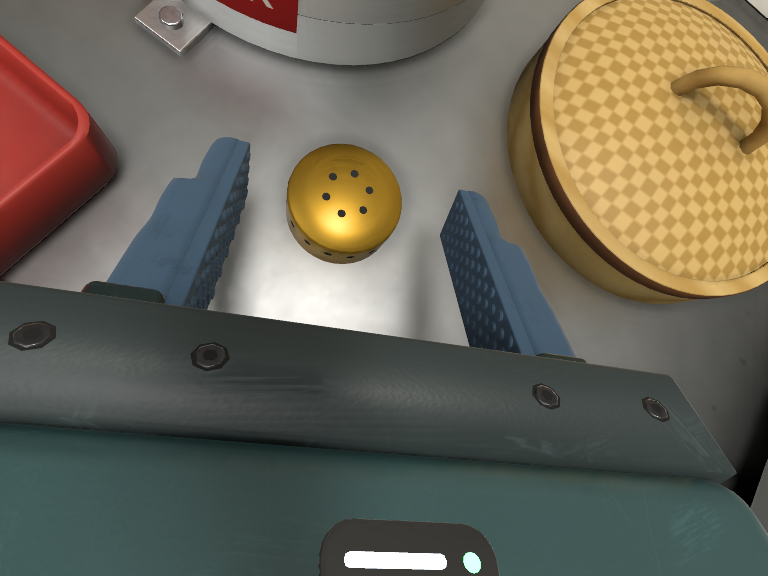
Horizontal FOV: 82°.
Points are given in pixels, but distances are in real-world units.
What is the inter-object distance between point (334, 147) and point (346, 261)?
48 millimetres

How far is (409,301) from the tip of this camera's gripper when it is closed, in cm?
6.7

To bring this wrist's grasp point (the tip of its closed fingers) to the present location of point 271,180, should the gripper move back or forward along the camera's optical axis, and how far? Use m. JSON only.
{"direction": "forward", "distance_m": 0.045}

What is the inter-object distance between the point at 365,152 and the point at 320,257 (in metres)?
0.048

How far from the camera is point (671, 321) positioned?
23.2 cm

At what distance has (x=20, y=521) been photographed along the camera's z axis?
0.129 ft

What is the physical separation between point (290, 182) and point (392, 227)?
4.5cm

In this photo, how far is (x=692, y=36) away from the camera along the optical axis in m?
0.216

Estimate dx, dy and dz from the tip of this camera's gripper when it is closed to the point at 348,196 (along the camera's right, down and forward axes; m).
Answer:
(-0.004, -0.004, 0.028)

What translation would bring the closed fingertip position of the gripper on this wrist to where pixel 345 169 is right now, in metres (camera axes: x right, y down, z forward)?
(-0.005, -0.016, 0.029)

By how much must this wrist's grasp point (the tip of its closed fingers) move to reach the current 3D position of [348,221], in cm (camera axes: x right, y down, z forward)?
(-0.4, 0.6, 2.6)

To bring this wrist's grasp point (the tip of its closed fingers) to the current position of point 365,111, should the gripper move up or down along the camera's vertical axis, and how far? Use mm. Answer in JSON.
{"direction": "up", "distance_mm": 52}

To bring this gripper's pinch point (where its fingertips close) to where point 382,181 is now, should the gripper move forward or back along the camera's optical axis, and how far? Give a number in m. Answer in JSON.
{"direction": "forward", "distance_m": 0.032}

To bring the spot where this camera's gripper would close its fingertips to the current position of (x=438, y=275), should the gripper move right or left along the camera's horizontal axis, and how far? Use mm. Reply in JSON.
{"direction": "right", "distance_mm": 36}

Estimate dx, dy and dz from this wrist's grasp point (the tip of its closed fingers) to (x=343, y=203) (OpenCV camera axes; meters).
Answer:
(-0.006, -0.001, 0.027)

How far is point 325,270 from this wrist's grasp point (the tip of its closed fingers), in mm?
53

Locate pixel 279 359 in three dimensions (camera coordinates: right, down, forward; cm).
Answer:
(-1.4, 1.0, 6.1)

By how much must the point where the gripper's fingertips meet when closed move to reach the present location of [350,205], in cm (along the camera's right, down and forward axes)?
(-0.3, -0.1, 2.7)

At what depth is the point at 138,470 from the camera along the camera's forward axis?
0.045 meters

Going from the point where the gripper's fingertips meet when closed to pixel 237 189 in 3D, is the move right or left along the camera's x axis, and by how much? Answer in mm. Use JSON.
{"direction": "left", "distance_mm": 31}
